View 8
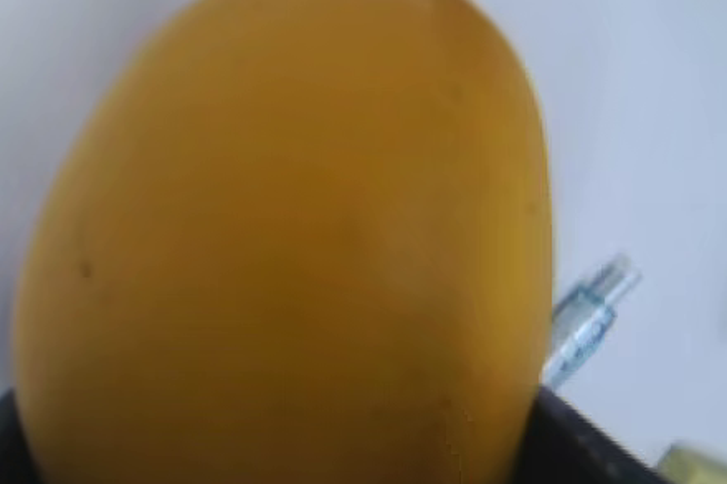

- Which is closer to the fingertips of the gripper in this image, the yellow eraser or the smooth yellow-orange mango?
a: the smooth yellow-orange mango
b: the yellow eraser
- a
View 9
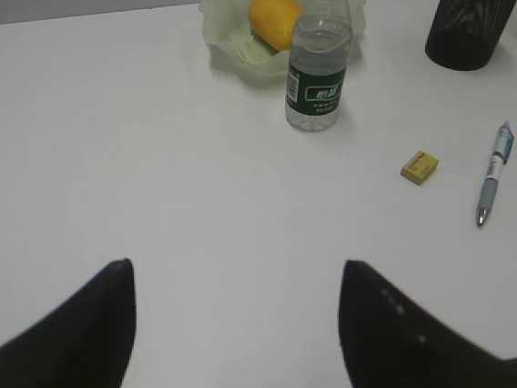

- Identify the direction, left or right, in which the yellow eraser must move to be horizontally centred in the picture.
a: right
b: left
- b
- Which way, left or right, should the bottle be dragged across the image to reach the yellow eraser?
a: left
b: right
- b
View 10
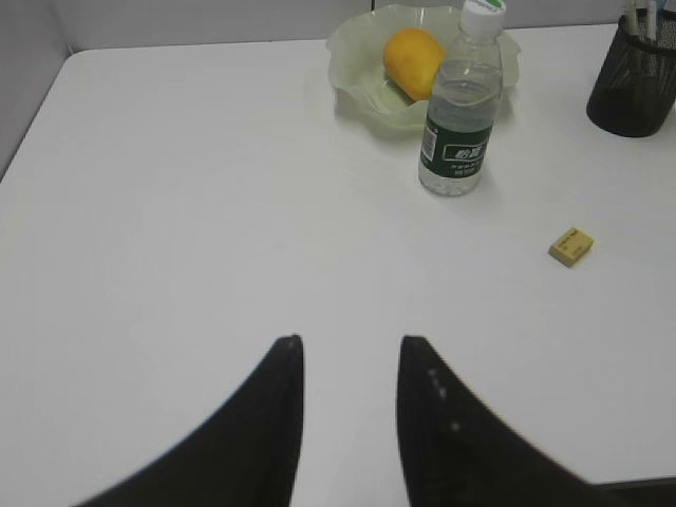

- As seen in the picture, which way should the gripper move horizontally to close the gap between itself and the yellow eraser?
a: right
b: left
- a
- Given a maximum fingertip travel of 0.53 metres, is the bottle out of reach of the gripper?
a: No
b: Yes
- a
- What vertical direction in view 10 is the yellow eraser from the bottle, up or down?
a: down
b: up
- a
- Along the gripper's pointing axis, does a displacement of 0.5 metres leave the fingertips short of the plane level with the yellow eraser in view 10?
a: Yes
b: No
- b
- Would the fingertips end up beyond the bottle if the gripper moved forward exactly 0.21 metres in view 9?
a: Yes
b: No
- b
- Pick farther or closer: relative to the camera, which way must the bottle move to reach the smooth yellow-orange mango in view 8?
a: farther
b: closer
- b
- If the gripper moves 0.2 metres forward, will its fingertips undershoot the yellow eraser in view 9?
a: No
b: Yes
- b
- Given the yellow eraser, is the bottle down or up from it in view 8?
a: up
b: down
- a
